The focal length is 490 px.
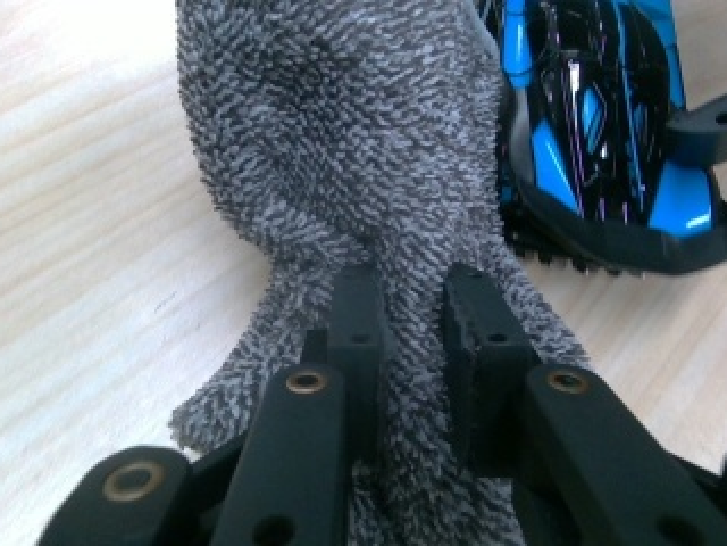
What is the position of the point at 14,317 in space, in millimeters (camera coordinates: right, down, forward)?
(-88, 11, 123)

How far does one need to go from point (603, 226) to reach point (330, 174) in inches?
2.96

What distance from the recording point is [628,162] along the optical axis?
0.444 feet

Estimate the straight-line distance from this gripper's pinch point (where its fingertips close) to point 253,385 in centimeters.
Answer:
4.0

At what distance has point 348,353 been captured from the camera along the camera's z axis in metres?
0.069

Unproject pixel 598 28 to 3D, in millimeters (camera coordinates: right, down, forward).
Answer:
(69, -72, 144)

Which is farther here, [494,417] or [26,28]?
[26,28]

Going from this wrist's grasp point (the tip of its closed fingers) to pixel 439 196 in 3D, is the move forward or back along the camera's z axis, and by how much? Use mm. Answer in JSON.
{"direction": "back", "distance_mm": 24}

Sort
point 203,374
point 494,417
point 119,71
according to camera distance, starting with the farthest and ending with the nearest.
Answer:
1. point 119,71
2. point 203,374
3. point 494,417

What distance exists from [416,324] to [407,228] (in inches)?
0.67

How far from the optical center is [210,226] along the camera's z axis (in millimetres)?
140

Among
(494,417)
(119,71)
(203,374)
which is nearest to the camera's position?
(494,417)

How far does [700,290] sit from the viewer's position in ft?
0.515

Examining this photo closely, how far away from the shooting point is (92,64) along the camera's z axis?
0.153 m

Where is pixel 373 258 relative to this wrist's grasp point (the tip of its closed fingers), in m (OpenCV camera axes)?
(-0.007, -0.010, -0.023)

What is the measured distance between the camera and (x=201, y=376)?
0.409 feet

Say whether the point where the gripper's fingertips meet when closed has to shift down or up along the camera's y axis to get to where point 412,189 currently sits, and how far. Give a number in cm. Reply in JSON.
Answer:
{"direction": "up", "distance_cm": 2.2}

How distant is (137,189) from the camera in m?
0.140

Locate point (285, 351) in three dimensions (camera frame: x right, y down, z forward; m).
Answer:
(-0.015, 0.015, 0.093)

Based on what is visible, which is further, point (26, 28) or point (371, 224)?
point (26, 28)

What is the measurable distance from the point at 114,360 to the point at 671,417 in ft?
0.500

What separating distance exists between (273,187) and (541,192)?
0.231ft

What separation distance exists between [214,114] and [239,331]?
0.200ft

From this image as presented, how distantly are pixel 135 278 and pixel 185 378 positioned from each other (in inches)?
1.21

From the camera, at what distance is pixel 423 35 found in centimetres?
8.7

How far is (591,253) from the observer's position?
11.9cm
